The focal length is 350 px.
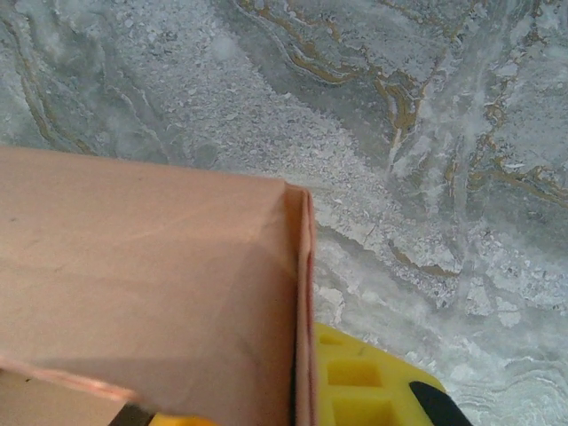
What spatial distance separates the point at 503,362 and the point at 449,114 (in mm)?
130

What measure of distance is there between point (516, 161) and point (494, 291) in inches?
2.70

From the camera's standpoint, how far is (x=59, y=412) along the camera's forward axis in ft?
0.484

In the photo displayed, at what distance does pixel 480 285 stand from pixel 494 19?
13.9cm

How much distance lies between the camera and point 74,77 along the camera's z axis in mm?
167

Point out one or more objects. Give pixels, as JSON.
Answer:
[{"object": "paper box", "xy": [142, 266]}]

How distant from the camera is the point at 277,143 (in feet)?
0.565

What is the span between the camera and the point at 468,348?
0.175 meters

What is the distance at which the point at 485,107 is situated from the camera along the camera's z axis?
0.178m

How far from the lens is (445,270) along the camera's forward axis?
0.175 meters

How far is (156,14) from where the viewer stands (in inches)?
6.70

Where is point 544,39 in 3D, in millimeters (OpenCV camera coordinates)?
(136, -92, 181)

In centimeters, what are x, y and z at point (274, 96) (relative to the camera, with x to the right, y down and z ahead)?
(-0.5, -5.8, 17.2)

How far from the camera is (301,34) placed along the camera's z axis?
17.4 cm

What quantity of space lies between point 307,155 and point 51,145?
0.125m
